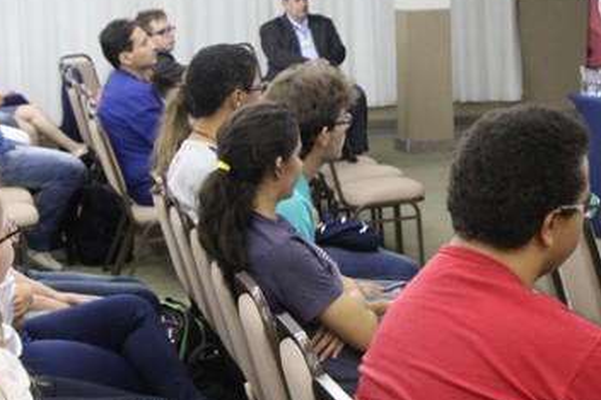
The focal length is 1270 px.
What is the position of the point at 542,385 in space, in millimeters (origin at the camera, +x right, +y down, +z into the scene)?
(346, 266, 1815)

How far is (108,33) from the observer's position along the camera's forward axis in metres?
6.63

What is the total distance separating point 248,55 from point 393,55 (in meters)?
6.38

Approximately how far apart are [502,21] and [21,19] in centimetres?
398

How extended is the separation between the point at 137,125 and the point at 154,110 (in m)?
0.11

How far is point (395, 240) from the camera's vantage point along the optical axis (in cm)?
661

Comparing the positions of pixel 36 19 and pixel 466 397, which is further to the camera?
pixel 36 19

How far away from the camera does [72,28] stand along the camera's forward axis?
33.6ft

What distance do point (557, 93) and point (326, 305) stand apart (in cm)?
840

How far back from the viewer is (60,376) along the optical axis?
345 cm

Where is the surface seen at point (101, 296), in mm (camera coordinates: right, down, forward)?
(-650, 315, 4242)

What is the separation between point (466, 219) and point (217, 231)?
3.77 ft

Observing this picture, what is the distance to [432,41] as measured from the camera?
9.72 metres

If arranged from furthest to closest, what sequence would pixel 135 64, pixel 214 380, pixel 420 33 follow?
pixel 420 33
pixel 135 64
pixel 214 380

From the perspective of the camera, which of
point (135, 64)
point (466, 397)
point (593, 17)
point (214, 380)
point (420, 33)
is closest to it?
point (466, 397)

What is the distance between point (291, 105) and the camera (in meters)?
3.79

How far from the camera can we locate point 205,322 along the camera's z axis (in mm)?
4155

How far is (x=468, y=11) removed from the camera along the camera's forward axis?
422 inches

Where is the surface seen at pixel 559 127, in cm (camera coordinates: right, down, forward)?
(42, -12, 204)

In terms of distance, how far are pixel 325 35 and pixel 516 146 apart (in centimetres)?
755

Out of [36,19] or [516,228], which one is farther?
[36,19]

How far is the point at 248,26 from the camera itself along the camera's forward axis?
10443 mm

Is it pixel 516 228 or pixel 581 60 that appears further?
pixel 581 60
